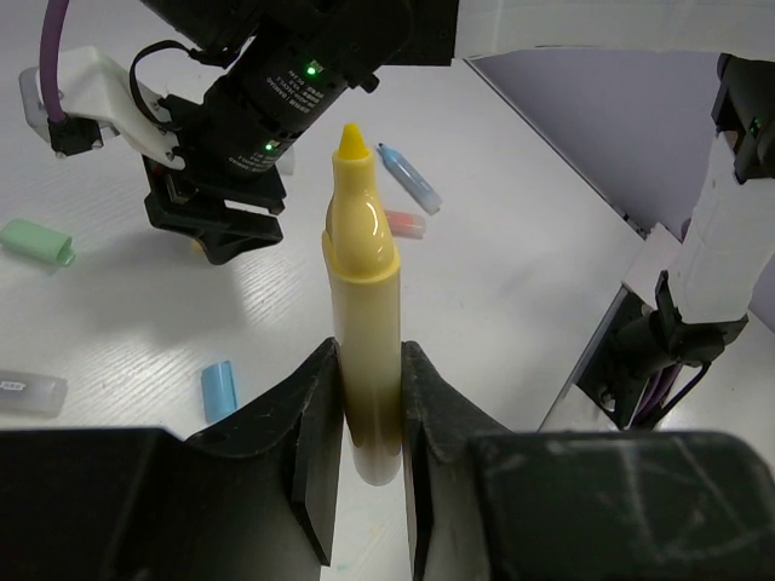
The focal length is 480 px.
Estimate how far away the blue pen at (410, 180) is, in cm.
57.2
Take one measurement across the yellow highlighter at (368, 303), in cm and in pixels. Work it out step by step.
Real size ≈ 1.5 cm
Endpoints: (333, 308), (398, 299)
Size in pixels = sqrt((398 - 333)^2 + (308 - 299)^2) = 66 px
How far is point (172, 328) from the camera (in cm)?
37.1
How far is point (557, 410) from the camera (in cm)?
49.8
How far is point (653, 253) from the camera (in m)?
0.715
